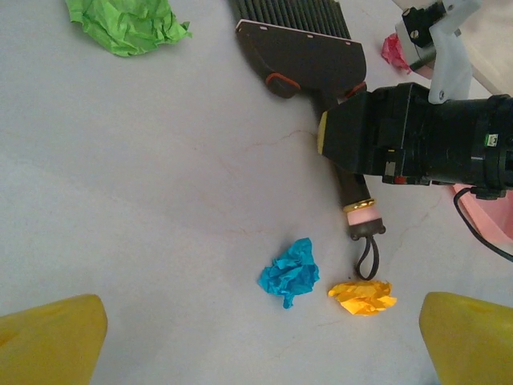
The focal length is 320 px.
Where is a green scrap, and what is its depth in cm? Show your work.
Position in the image: (129, 27)
Opposite edges: (82, 28), (187, 28)
Size in the image = 187 - 82 = 105 px
Real size ~ 6.9 cm
Depth = focal length * real size / size in the image = 320 * 6.9 / 105 = 21.0 cm
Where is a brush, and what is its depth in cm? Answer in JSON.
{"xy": [296, 43], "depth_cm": 28.7}
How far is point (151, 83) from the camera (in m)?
0.224
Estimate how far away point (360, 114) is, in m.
0.228
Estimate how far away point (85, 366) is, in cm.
8.7
